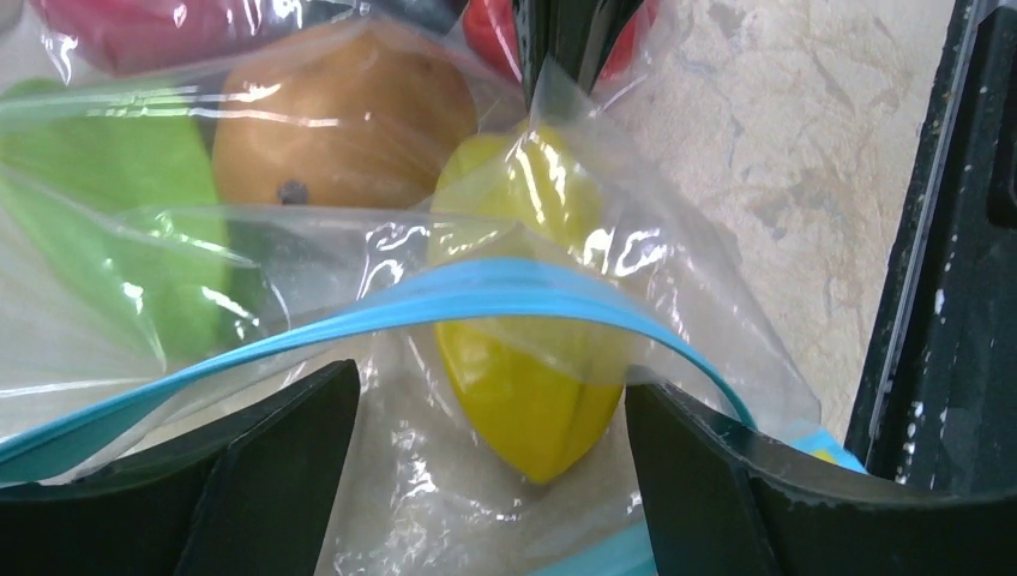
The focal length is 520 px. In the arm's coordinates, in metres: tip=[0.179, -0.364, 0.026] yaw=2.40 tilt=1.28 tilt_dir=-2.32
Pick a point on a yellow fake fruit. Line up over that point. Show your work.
Yellow fake fruit: at (535, 369)
Spot straight below the gripper: (489, 375)
Offset right in the picture ≈ 0.010 m
Offset up in the picture ≈ -0.008 m
Picture right, in the arm's axes = (cos(yaw), sin(yaw)) = (cos(2.40), sin(2.40)) = (-0.737, 0.675)
Picture up, in the arm's axes = (-sin(yaw), cos(yaw)) = (-0.675, -0.737)
Move = offset right × picture right + offset up × picture up = 0.010 × (-0.737, 0.675) + (-0.008) × (-0.675, -0.737) = (-0.002, 0.013) m
Target = tip + move = (0.179, -0.364) + (-0.002, 0.013) = (0.177, -0.351) m
Length of the move = √((-0.002)² + 0.013²) = 0.013 m
Lined up before the move (within 0.02 m)? 0.013 < 0.02, so yes
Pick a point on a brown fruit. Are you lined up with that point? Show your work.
Brown fruit: at (348, 113)
Spot straight below the gripper: (489, 375)
Offset right in the picture ≈ -0.037 m
Offset up in the picture ≈ 0.055 m
Picture right, in the arm's axes = (cos(yaw), sin(yaw)) = (cos(2.40), sin(2.40)) = (-0.737, 0.675)
Picture up, in the arm's axes = (-sin(yaw), cos(yaw)) = (-0.675, -0.737)
Move = offset right × picture right + offset up × picture up = -0.037 × (-0.737, 0.675) + 0.055 × (-0.675, -0.737) = (-0.010, -0.066) m
Target = tip + move = (0.179, -0.364) + (-0.010, -0.066) = (0.169, -0.430) m
Length of the move = √((-0.010)² + (-0.066)²) = 0.067 m
Lined up (within 0.02 m)? 0.067 ≥ 0.02, so no
